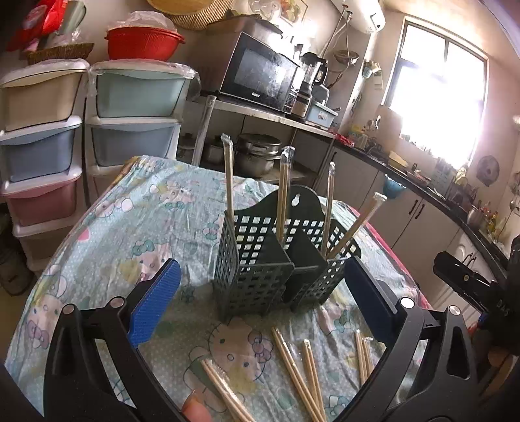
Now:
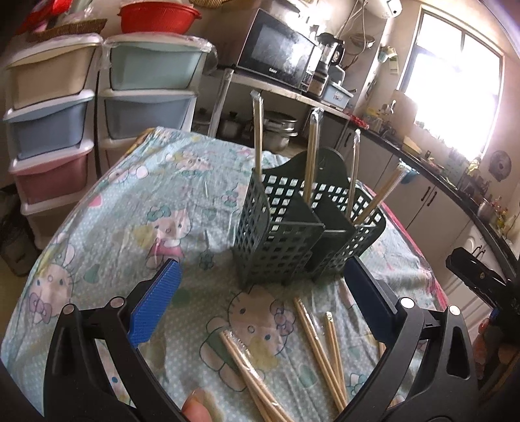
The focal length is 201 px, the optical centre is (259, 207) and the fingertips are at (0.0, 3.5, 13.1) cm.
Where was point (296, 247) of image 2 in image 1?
[269, 284]
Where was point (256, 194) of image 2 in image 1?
[228, 237]
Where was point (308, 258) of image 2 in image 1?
[283, 292]
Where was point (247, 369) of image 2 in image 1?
[227, 393]
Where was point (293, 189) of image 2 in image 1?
[267, 226]
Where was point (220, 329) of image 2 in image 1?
[201, 357]
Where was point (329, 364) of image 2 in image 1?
[306, 388]
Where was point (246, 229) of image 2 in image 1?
[222, 266]
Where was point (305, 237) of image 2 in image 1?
[277, 275]
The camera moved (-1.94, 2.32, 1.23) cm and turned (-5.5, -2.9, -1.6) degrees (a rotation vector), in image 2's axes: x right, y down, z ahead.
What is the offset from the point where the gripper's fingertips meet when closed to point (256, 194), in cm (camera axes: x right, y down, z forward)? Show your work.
Match in image 1: (228, 237)
Lens distortion: small
Corrected for the turn = (228, 237) rotated by (5.5, 2.9, 1.6) degrees = (238, 217)
Disparity in y = 217 - 194 = 23 px
Pixels from centre = 217 - 207 = 10 px
Depth = (focal length · move down - pixels from centre · move ahead) / disparity = (201 · 2.32 - 10 · 1.23) / 23 = (466.32 - 12.3) / 23 = 454.02 / 23 = 19.7 cm
Right of the camera = (x - centre x) · depth / focal length = (256 - 259) · 19.7 / 201 = -0.3 cm
Down from the camera = (y - centre y) · depth / focal length = (194 - 207) · 19.7 / 201 = -1.3 cm
From the fingertips = (right, down, depth) - fingertips = (-0.3, -1.3, 19.7) - (0.0, 3.5, 13.1) = (-0.3, -4.8, 6.6) cm
Between the fingers? no
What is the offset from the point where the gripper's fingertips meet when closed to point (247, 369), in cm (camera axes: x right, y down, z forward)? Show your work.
Match in image 1: (227, 393)
Lens distortion: too large to triangulate
Estimated depth ≈ 14.2 cm
Right of the camera ≈ -1.1 cm
Down from the camera ≈ 15.3 cm
From the fingertips = (right, down, depth) - fingertips = (-1.1, 15.3, 14.2) - (0.0, 3.5, 13.1) = (-1.1, 11.8, 1.1) cm
Between the fingers? no
